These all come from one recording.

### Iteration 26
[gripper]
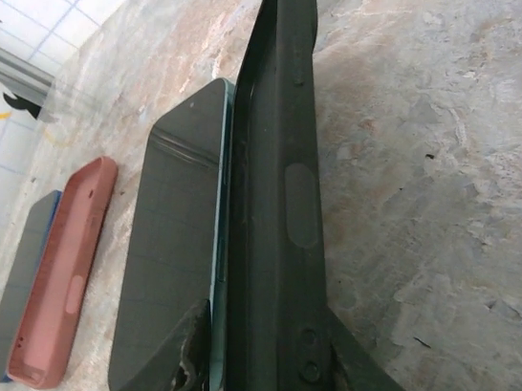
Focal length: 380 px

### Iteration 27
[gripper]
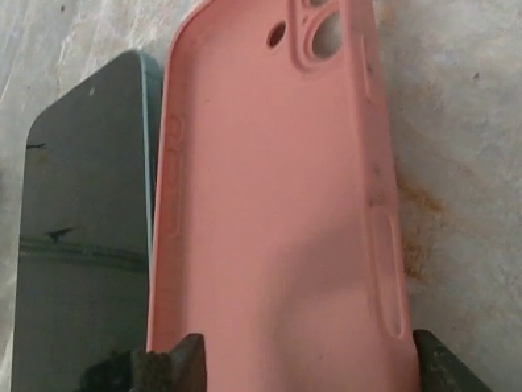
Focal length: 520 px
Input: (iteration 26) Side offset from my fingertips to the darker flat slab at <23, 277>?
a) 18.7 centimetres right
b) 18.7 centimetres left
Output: b
